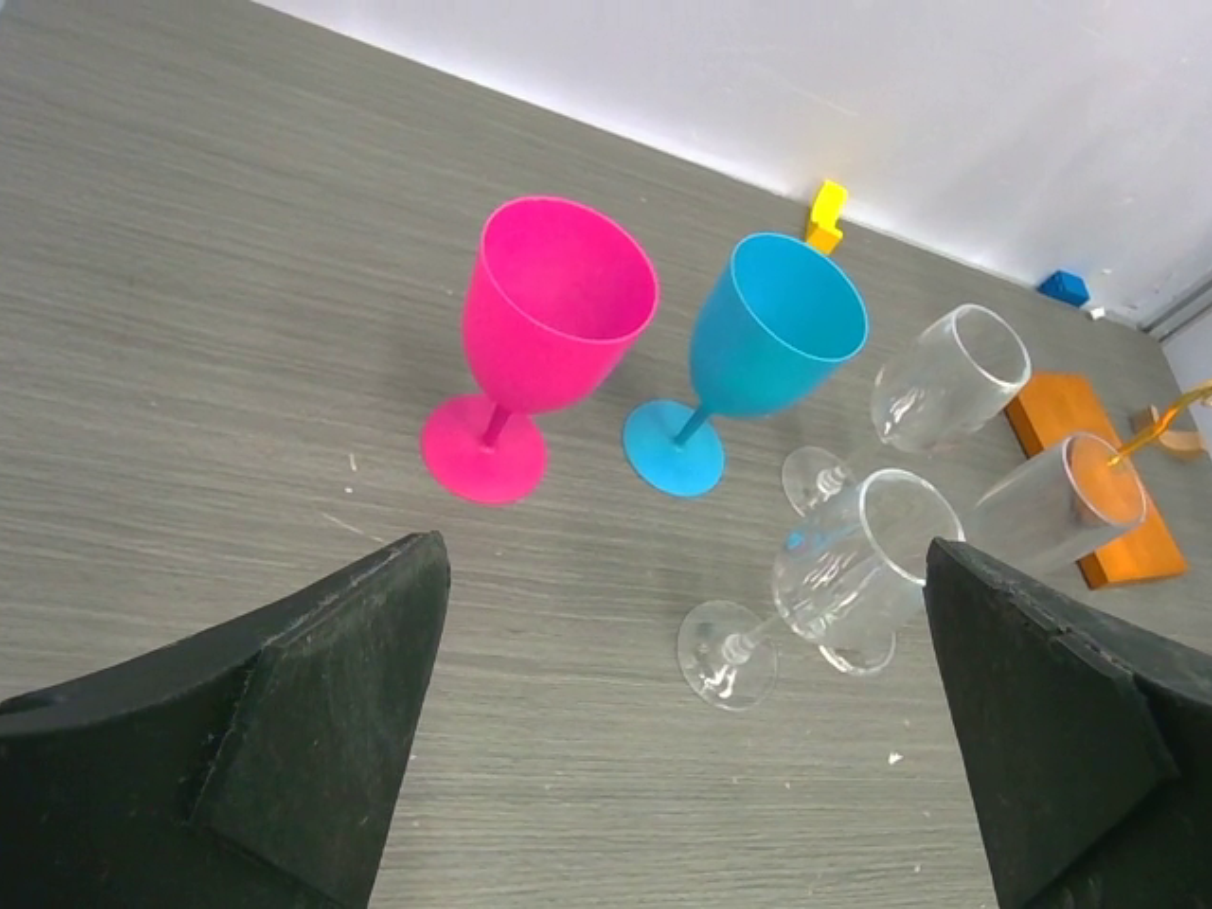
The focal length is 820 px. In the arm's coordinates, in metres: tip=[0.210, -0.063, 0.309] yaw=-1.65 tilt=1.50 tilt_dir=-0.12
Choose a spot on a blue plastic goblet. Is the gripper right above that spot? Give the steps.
Blue plastic goblet: at (756, 383)
Where the gripper would land: (400, 840)
Offset right in the picture ≈ 0.120 m
Offset up in the picture ≈ 0.211 m
Picture right, in the arm's axes = (cos(yaw), sin(yaw)) = (cos(-1.65), sin(-1.65)) = (-0.079, -0.997)
Picture up, in the arm's axes = (-sin(yaw), cos(yaw)) = (0.997, -0.079)
Move = offset right × picture right + offset up × picture up = 0.120 × (-0.079, -0.997) + 0.211 × (0.997, -0.079) = (0.201, -0.136) m
New position = tip + move = (0.210, -0.063) + (0.201, -0.136) = (0.411, -0.199) m
Distance to move = √(0.201² + (-0.136)²) = 0.243 m
Lined up (within 0.02 m)? 0.243 ≥ 0.02, so no
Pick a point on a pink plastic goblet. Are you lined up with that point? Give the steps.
Pink plastic goblet: at (561, 298)
Where the gripper would land: (400, 840)
Offset right in the picture ≈ 0.015 m
Offset up in the picture ≈ 0.245 m
Picture right, in the arm's axes = (cos(yaw), sin(yaw)) = (cos(-1.65), sin(-1.65)) = (-0.079, -0.997)
Picture up, in the arm's axes = (-sin(yaw), cos(yaw)) = (0.997, -0.079)
Move = offset right × picture right + offset up × picture up = 0.015 × (-0.079, -0.997) + 0.245 × (0.997, -0.079) = (0.243, -0.034) m
New position = tip + move = (0.210, -0.063) + (0.243, -0.034) = (0.453, -0.097) m
Distance to move = √(0.243² + (-0.034)²) = 0.245 m
Lined up (within 0.02 m)? 0.245 ≥ 0.02, so no
